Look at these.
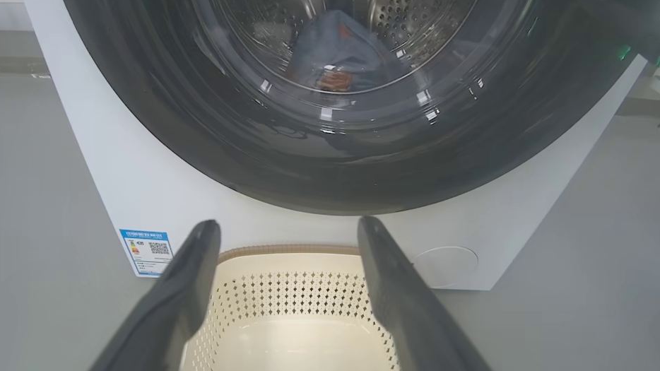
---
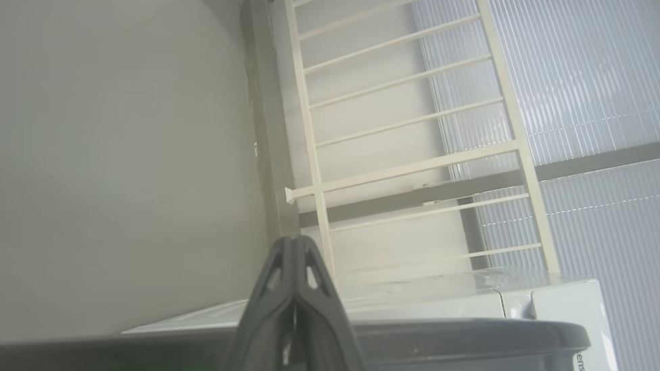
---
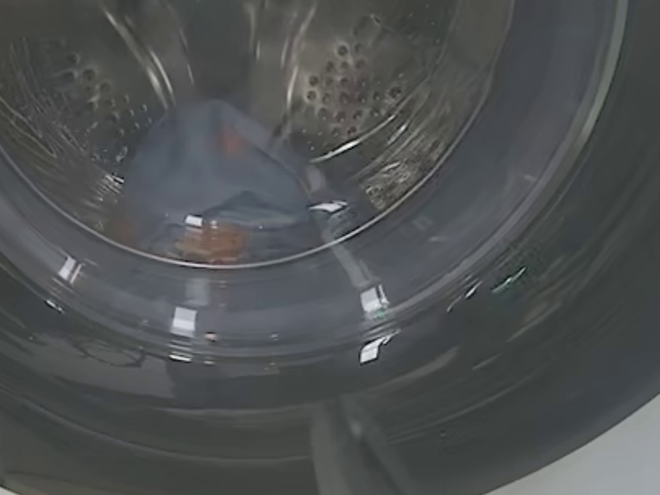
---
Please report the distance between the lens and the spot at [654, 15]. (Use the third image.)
Somewhere near 0.331 meters.
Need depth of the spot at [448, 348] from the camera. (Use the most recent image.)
I'd estimate 0.389 meters.
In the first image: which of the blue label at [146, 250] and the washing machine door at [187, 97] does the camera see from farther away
The blue label is further.
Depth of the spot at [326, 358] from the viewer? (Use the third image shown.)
Its depth is about 0.400 meters.
